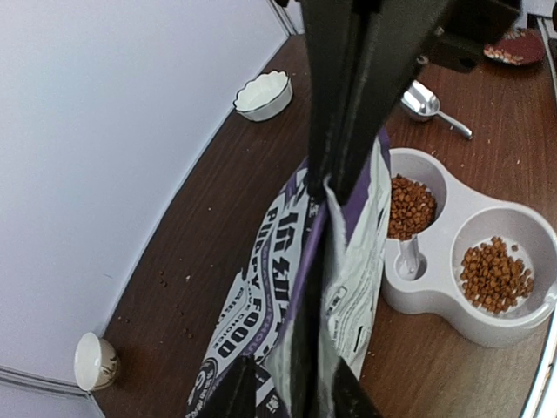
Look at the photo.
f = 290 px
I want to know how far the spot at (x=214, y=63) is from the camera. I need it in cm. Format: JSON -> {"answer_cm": 65.7}
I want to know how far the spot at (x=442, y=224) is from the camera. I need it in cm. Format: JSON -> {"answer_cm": 28.8}
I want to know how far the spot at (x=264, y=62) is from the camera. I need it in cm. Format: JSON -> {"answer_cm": 78.3}
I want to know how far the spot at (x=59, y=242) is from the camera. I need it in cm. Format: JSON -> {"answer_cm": 46.3}
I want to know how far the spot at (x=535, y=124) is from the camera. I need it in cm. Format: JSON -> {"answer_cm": 32.3}
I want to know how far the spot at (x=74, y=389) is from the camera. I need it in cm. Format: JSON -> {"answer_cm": 48.7}
